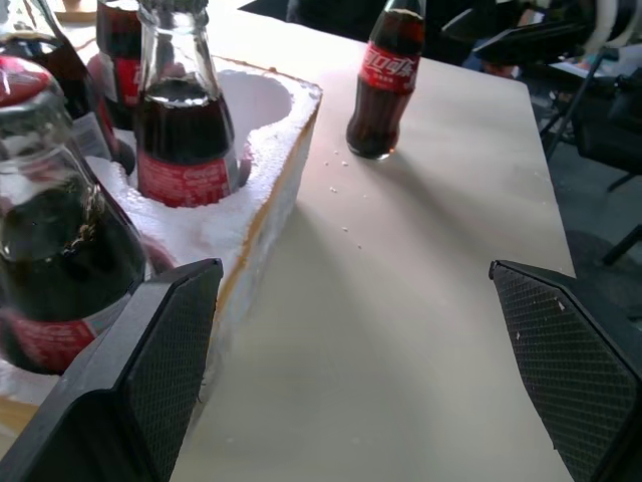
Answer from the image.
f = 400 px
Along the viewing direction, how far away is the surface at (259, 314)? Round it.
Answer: 10 in
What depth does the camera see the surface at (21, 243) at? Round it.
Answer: 5 in
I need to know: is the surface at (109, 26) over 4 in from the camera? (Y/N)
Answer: Y
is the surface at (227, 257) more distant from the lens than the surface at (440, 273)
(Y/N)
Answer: N
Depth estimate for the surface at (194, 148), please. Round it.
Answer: 7 in
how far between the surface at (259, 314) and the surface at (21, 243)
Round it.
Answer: 6 in
